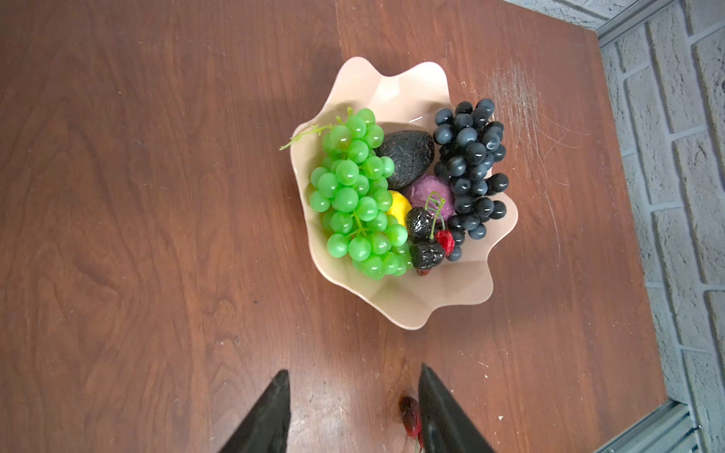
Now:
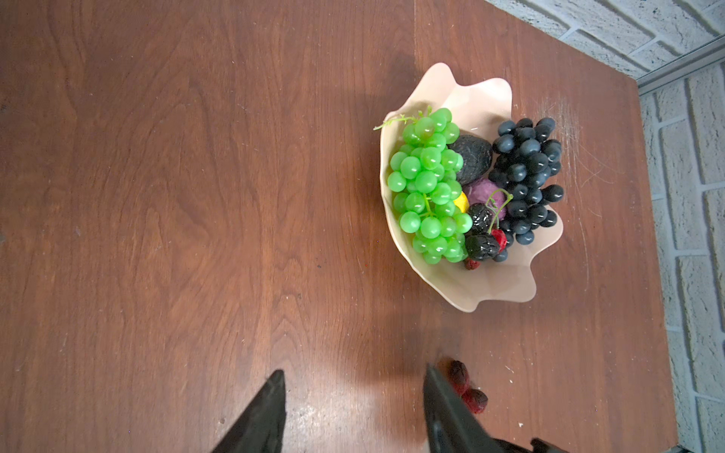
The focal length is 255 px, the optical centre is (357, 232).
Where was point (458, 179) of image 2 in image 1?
[393, 184]
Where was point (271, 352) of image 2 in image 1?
[212, 404]
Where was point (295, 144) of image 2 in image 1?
[208, 172]
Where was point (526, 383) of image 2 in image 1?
[503, 374]
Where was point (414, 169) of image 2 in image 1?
[332, 186]
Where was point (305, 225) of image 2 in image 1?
[232, 260]
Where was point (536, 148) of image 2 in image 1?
[473, 137]
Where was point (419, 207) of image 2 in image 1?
[346, 227]
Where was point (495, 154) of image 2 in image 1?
[437, 145]
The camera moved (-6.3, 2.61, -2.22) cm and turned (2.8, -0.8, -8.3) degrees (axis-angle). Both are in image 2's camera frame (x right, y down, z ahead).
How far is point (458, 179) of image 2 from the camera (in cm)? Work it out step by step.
In image 1: (393, 184)
Lens distortion: small
Without the rotation = (393, 184) rotated by (-2.8, 0.8, 8.3) degrees = (402, 203)
Disparity in x = 402 - 458 = -56 px
Pixels from centre = 402 - 357 = 45 px
Depth = (focal length · move right - pixels from centre · move ahead) / disparity = (255 · (-6.3) - 45 · (-2.22)) / (-56) = (-1606.5 - (-99.9)) / (-56) = -1506.6 / (-56) = 26.9 cm
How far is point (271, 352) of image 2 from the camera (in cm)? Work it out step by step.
In image 1: (212, 404)
Lens distortion: small, but non-square pixels can throw off triangulation
Depth ≈ 23.8 cm
